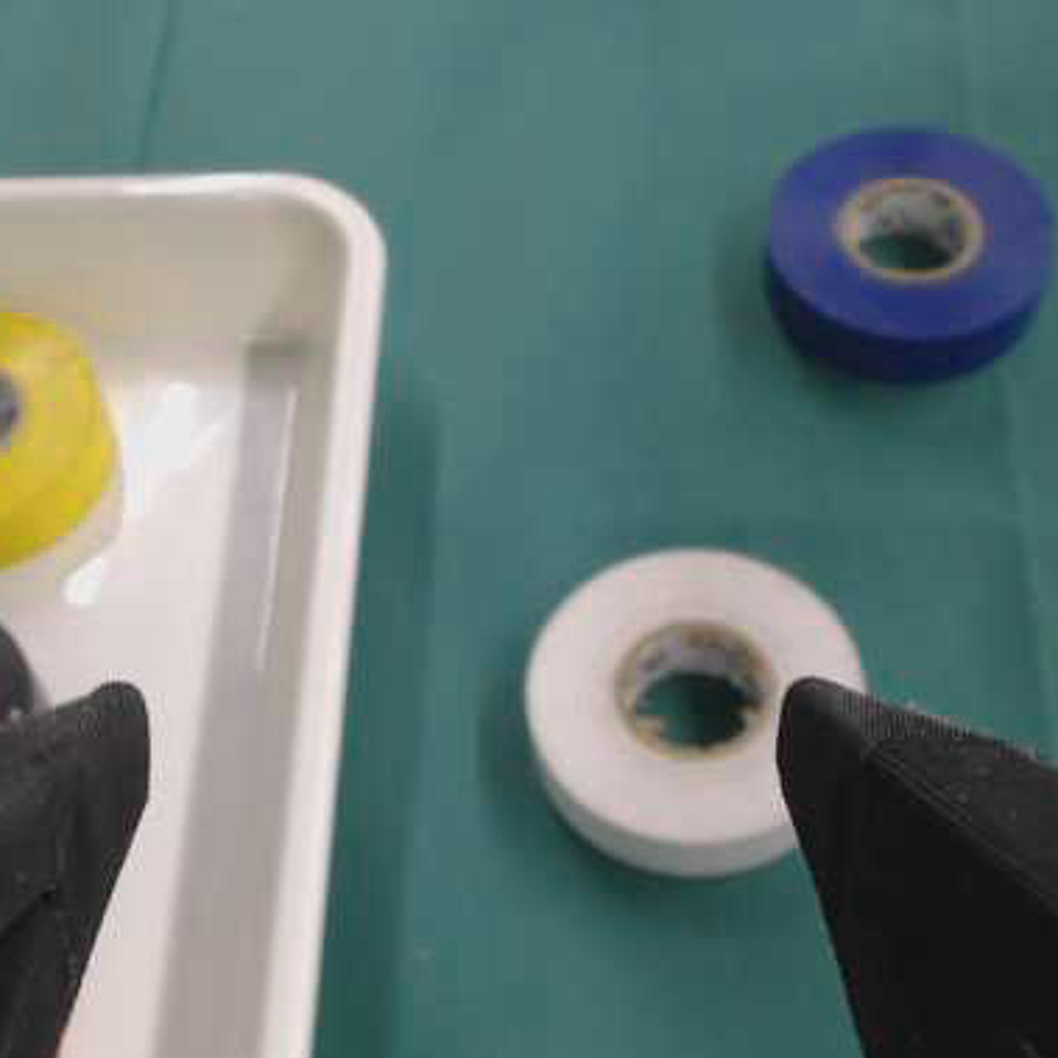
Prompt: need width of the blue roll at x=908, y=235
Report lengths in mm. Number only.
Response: 72

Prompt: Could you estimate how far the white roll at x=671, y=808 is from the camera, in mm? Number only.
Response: 388

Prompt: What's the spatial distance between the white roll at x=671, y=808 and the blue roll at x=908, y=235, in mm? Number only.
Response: 189

